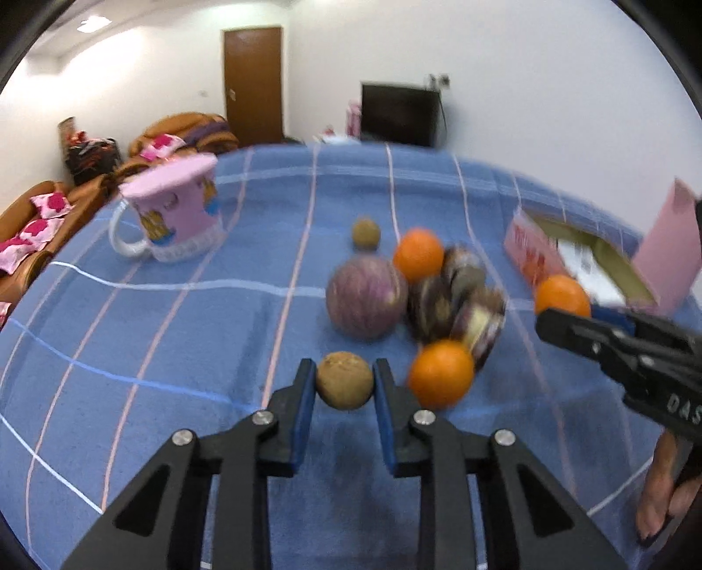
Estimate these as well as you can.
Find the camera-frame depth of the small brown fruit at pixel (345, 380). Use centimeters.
I'd say 10.2 cm.
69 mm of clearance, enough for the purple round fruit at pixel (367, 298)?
Yes.
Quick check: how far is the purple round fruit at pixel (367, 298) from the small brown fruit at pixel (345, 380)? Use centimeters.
I get 5.3 cm.
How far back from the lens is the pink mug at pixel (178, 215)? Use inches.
Approximately 7.8 in.
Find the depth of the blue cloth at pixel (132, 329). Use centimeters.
Maybe 15.7 cm.
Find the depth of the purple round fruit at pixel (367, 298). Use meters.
Roughly 0.143 m.
